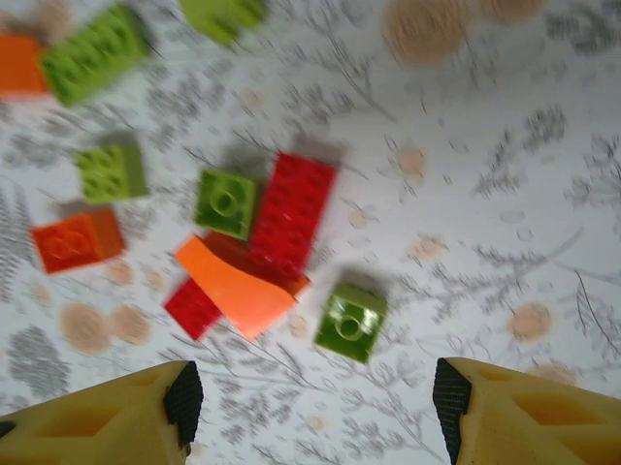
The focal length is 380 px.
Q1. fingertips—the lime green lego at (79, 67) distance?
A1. 22.8 cm

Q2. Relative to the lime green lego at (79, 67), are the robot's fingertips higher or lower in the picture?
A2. lower

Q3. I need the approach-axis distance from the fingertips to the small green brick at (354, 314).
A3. 9.2 cm

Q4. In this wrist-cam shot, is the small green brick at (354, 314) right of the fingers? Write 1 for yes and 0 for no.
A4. 1

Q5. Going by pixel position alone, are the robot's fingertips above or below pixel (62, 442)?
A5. above

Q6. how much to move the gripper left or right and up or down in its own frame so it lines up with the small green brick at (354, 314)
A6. right by 2.1 cm / down by 5.1 cm

